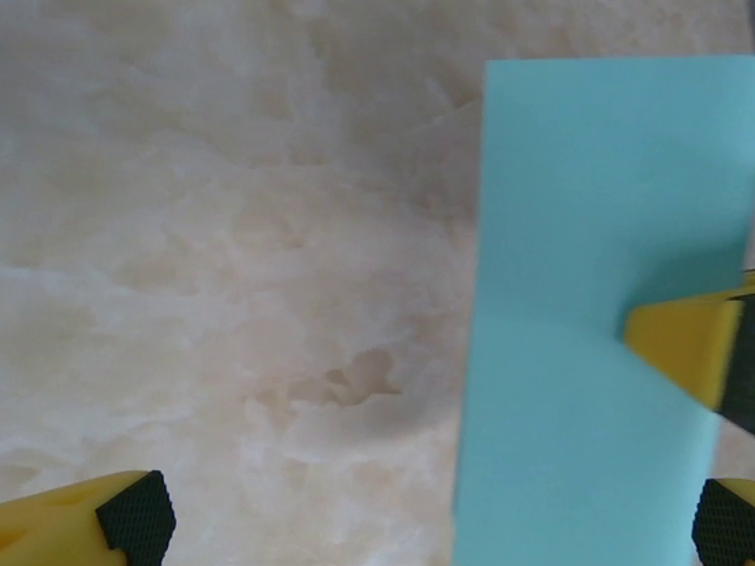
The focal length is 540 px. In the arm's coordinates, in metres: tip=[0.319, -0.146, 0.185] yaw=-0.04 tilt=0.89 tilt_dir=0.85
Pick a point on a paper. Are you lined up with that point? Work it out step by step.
Paper: pixel (621, 171)
Where the gripper would land if lowered vertically: (184, 445)
Offset right in the image ≈ 0.097 m
Offset up in the image ≈ 0.097 m
Image right, in the arm's axes = (cos(yaw), sin(yaw)) = (cos(-0.04), sin(-0.04)) = (0.999, -0.040)
Image up, in the arm's axes = (-sin(yaw), cos(yaw)) = (0.040, 0.999)
Move = offset right * image right + offset up * image up = 0.097 * (0.999, -0.040) + 0.097 * (0.040, 0.999) = (0.101, 0.093) m
Target = tip + move = (0.319, -0.146) + (0.101, 0.093) = (0.420, -0.053) m
Distance to move = sqrt(0.101^2 + 0.093^2) = 0.137 m
Lined up (within 0.02 m)? 0.137 >= 0.02, so no
